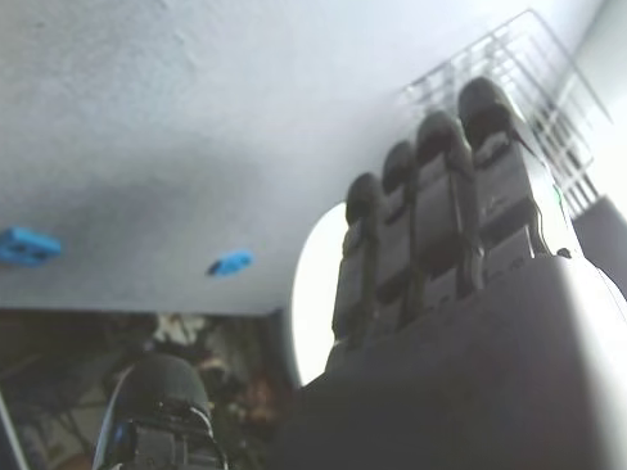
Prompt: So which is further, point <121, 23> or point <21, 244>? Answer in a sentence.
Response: Of point <121, 23> and point <21, 244>, the more distant from the viewpoint is point <21, 244>.

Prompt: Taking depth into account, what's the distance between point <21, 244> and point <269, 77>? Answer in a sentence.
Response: The distance of point <21, 244> from point <269, 77> is about 19.5 centimeters.

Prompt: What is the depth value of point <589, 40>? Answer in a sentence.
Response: Looking through the camera, point <589, 40> is about 42.1 centimeters away.

